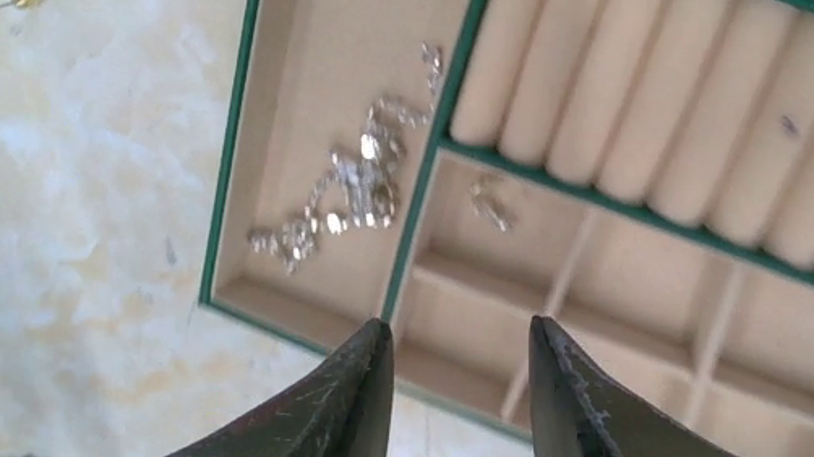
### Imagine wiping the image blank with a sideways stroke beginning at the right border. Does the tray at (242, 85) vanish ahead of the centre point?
no

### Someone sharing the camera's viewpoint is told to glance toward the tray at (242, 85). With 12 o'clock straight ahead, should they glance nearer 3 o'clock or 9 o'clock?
9 o'clock

